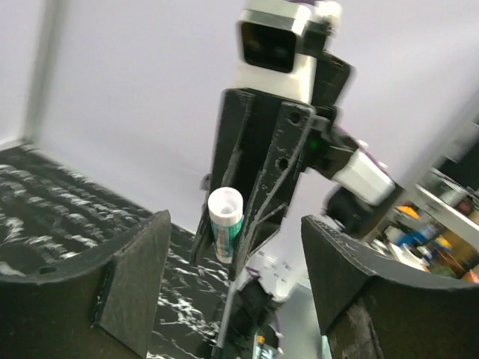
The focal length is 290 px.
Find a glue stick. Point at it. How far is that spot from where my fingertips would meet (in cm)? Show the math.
Where the fingertips would meet: pixel (236, 220), depth ≈ 14.9 cm
Glue stick: pixel (225, 201), depth ≈ 16.4 cm
Ahead = object depth − fingertip depth = 16.4 − 14.9 = 1.5 cm
Right of the fingertips ≈ -0.6 cm
Down from the fingertips ≈ -0.8 cm
Distance = √(ahead² + right² + down²) = √(1.5² + (-0.6)² + (-0.8)²) = 1.8 cm
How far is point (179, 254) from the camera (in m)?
0.77
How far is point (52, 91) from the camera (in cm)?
82.5
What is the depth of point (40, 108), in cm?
84.7
